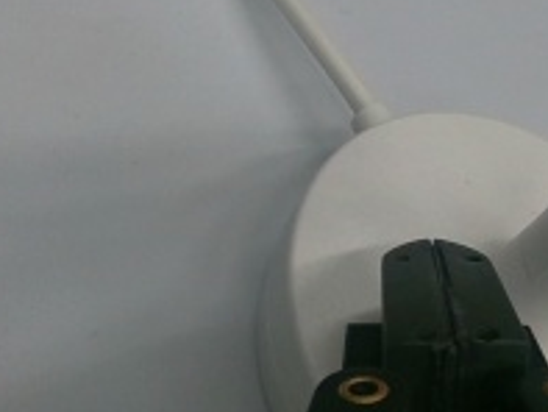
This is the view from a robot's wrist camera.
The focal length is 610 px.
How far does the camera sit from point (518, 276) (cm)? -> Its depth is about 9.0 centimetres.
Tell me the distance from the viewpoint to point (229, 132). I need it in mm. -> Around 163 millimetres.
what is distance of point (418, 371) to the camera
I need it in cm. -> It's 7.2 centimetres away.
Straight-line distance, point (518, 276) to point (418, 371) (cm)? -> 2.9 centimetres or so.
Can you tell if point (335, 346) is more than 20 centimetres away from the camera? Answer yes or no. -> no
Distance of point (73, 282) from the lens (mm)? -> Somewhere near 132 millimetres.
